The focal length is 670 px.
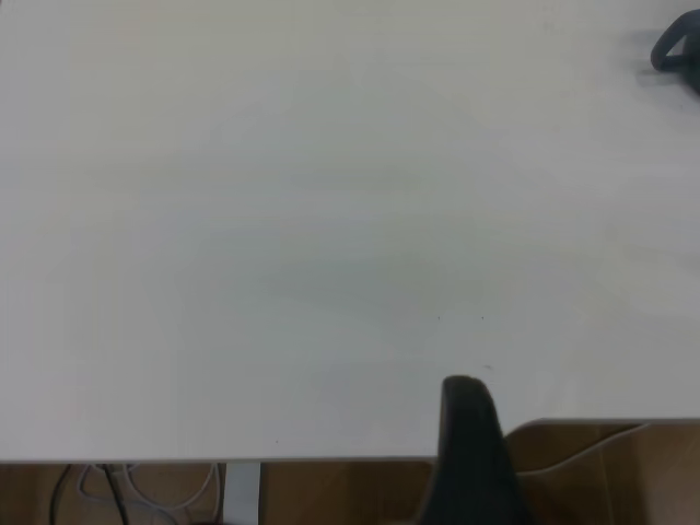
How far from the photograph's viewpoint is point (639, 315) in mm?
493

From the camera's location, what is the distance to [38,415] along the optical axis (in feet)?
1.525

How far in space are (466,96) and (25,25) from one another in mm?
396

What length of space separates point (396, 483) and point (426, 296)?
0.811 m

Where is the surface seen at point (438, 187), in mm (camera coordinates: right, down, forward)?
(65, -67, 537)

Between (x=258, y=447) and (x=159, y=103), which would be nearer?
(x=258, y=447)

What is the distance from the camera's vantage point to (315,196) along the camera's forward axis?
1.753 feet

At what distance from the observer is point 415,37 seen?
23.54 inches

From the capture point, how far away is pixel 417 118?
0.564 meters

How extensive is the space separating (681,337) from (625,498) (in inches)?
35.06

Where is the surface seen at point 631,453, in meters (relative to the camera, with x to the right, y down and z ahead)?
(0.519, 0.347, 1.282)

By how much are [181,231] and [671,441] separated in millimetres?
1120

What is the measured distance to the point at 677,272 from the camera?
50.7 centimetres

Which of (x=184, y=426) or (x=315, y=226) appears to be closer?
(x=184, y=426)

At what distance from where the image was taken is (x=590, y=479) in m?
1.264

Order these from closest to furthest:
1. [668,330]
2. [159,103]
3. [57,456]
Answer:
1. [57,456]
2. [668,330]
3. [159,103]

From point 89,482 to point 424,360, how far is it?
3.239 ft

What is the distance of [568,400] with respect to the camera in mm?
467

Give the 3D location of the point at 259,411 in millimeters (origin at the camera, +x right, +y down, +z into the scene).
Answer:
(-68, 98, 464)

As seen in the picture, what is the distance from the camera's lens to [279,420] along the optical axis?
18.19 inches

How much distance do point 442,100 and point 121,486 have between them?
994 millimetres

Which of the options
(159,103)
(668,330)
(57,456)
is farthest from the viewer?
(159,103)

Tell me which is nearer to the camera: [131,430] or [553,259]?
[131,430]
